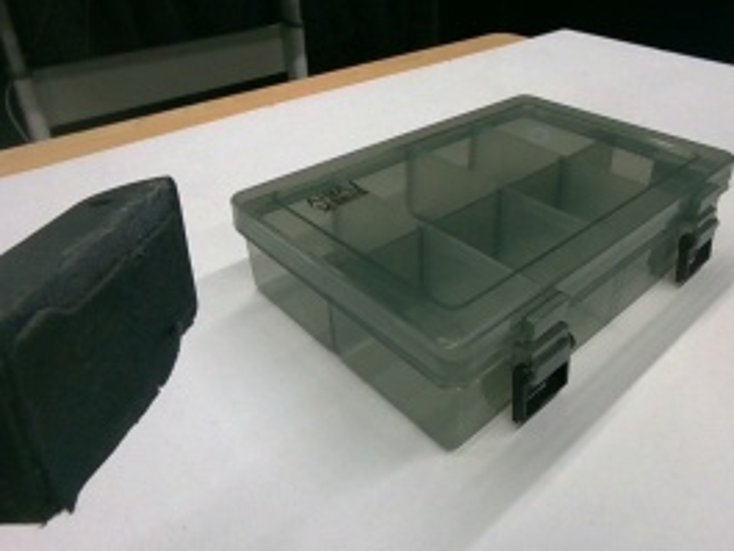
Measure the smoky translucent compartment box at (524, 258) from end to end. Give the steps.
True span ~ 19.6 cm
Edge pixels: (310, 332), (724, 189)
Span in the image = sqrt((724 - 310)**2 + (332 - 189)**2) = 438 px
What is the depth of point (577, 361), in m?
0.234
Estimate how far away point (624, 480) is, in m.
0.188
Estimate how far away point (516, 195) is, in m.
0.264
